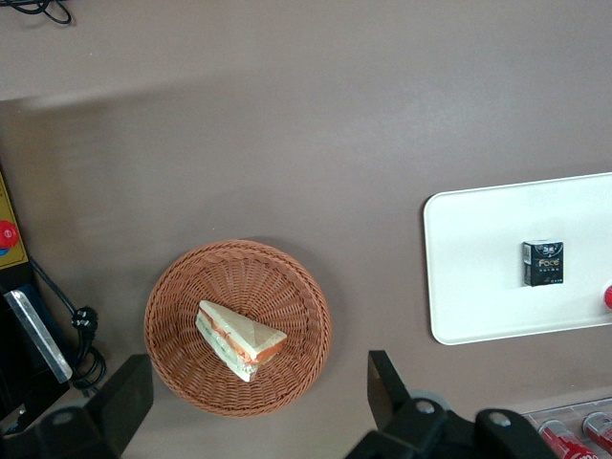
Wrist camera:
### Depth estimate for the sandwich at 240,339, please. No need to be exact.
53 centimetres.

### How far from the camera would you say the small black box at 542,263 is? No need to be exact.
60 centimetres.

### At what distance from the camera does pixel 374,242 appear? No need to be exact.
62 centimetres.

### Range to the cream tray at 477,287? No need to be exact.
63 centimetres.

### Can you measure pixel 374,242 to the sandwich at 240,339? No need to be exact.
26 centimetres.

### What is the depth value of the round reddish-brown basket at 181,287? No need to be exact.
60 centimetres.

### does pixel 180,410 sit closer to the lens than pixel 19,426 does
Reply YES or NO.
NO.

